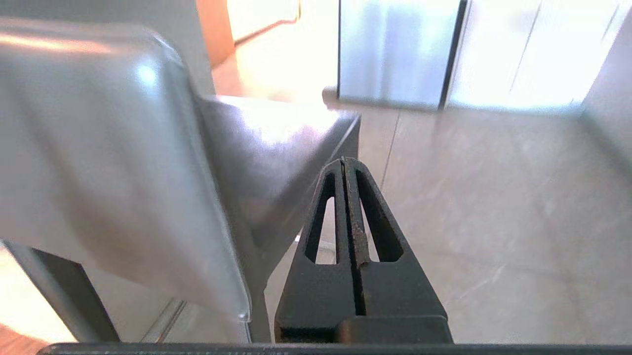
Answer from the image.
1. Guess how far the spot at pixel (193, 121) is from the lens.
~7 inches
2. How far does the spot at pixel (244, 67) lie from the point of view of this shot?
~104 inches
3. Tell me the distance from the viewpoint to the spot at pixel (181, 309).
~35 inches
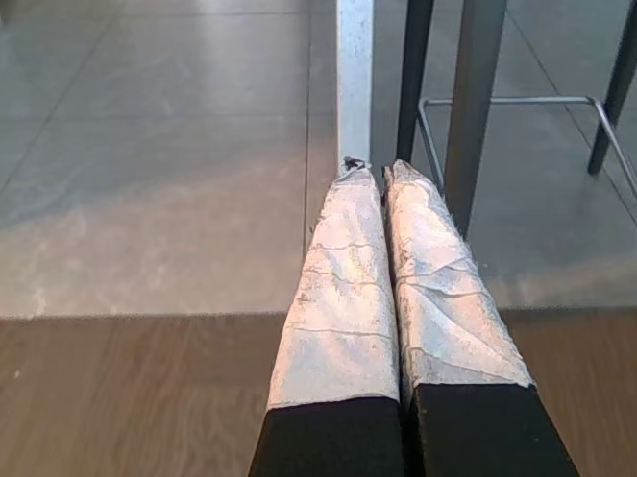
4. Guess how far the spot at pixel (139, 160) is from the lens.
~52 inches
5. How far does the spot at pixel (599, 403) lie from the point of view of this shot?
~34 inches
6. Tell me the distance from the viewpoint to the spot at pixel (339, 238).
~5 inches
